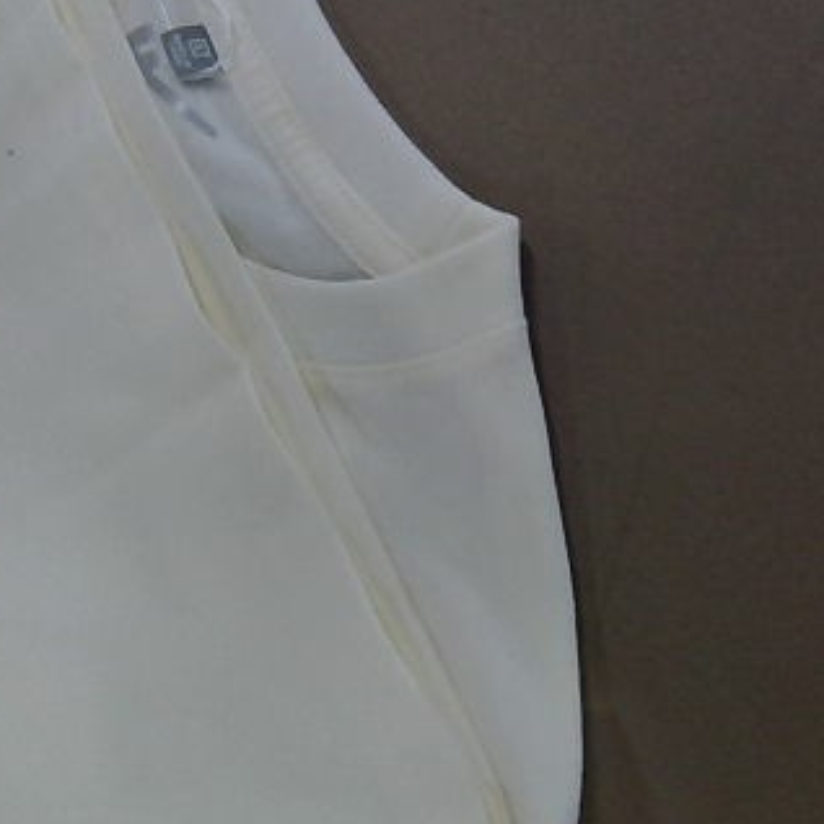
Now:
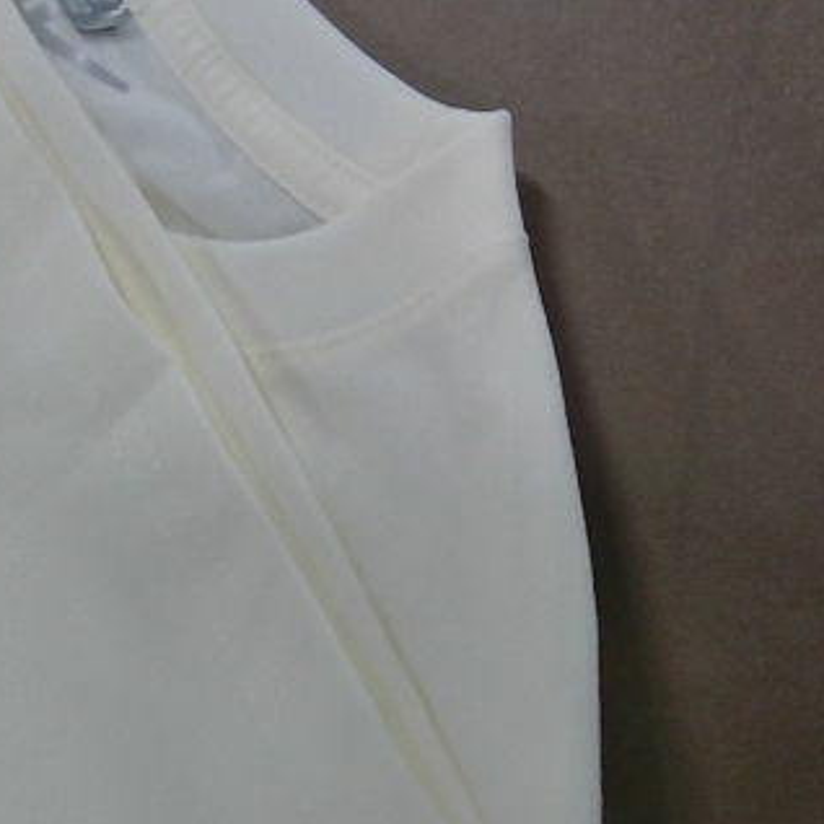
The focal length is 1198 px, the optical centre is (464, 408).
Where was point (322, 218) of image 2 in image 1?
[367, 274]
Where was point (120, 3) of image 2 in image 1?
[215, 60]
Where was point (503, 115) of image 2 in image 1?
[516, 220]
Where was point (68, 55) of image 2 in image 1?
[170, 100]
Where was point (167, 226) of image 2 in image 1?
[242, 257]
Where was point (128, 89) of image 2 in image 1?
[216, 135]
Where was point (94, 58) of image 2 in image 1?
[191, 106]
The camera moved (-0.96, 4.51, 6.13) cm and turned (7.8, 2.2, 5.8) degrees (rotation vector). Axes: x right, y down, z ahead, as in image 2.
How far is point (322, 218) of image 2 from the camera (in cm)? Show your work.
In image 1: (367, 274)
Lens distortion: small
Without the rotation = (367, 274) rotated by (-7.8, -2.2, -5.8) degrees = (316, 450)
Parallax in y = 450 − 218 = 232 px
Pixels from centre = 450 − 408 = 42 px
Depth = (focal length × move down − pixels from centre × move ahead) ÷ parallax = (1198 × 4.51 − 42 × 6.13) ÷ 232 = (5402.98 − 257.46) ÷ 232 = 5145.52 ÷ 232 = 22.2 cm
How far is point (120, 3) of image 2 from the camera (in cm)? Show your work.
In image 1: (215, 60)
Lens distortion: small
Without the rotation = (215, 60) rotated by (-7.8, -2.2, -5.8) degrees = (149, 257)
Parallax in y = 257 − 3 = 254 px
Pixels from centre = 257 − 408 = -151 px
Depth = (focal length × move down − pixels from centre × move ahead) ÷ parallax = (1198 × 4.51 − (-151) × 6.13) ÷ 254 = (5402.98 − (-925.63)) ÷ 254 = 6328.61 ÷ 254 = 24.9 cm
